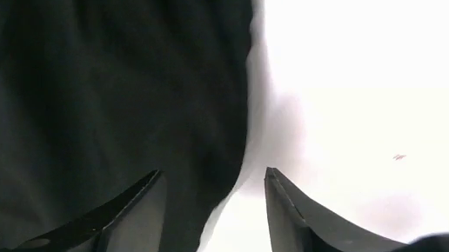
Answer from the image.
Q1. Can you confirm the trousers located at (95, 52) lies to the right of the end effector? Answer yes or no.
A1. no

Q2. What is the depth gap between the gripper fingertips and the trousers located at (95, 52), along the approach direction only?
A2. about 7.3 centimetres

